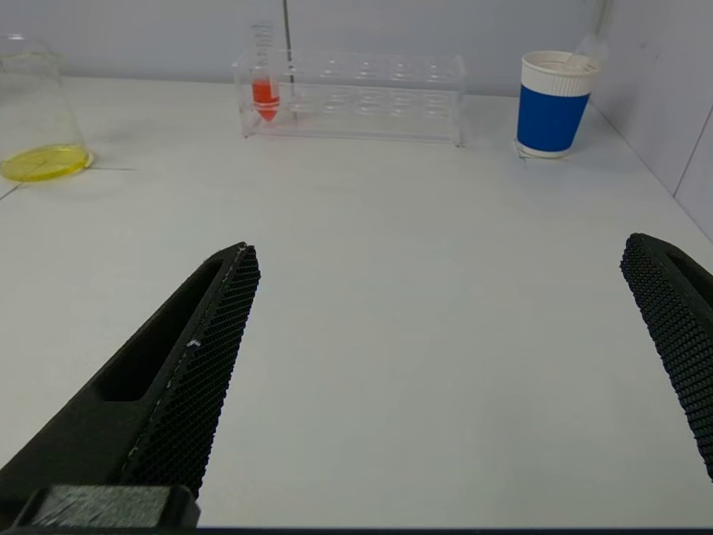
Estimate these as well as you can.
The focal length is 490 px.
**Question:** From this vantage point, how far off is pixel <396, 409>?
**Answer:** 25.5 centimetres

**Question:** Is pixel <449, 441> less than 54 centimetres out from the lens?
**Answer:** yes

**Question:** What's the camera depth reading for pixel <260, 339>?
**Answer:** 29.9 centimetres

**Question:** From where this photo was taken, how far away is pixel <272, 333>?
**Answer:** 30.2 centimetres

**Question:** Can you tell how much farther the camera is from pixel <470, 47> than from pixel <613, 359>?
**Answer:** 35.7 centimetres

**Question:** Distance, pixel <396, 409> to pixel <613, 359>?
**Answer:** 13.7 centimetres

**Question:** What's the length of the vector from pixel <470, 47> to pixel <449, 441>?
**Answer:** 55.9 centimetres

**Question:** Please tell me the depth of pixel <504, 440> as seen from the camera.
**Answer:** 23.7 centimetres

